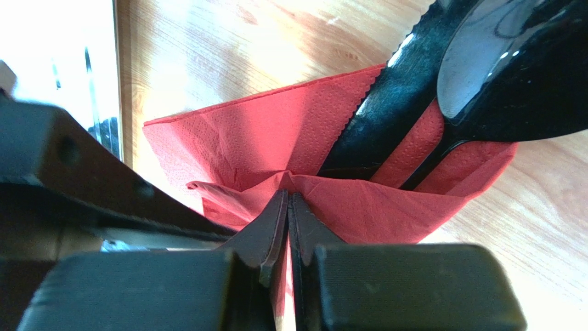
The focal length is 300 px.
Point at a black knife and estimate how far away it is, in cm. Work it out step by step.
Location: (386, 104)
Endpoints: (380, 74), (426, 107)
Size in pixels = sqrt((426 - 380)^2 + (107 - 74)^2) = 57 px
True size ≈ 1.8 cm
Depth = focal length * true size / size in pixels = 300 * 1.8 / 57 = 9.5 cm
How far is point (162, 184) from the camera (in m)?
0.227
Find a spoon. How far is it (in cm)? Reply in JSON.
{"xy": [496, 62], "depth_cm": 7.8}
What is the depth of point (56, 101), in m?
0.261
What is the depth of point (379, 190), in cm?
11.5
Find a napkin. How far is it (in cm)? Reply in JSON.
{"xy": [276, 138], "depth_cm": 13.5}
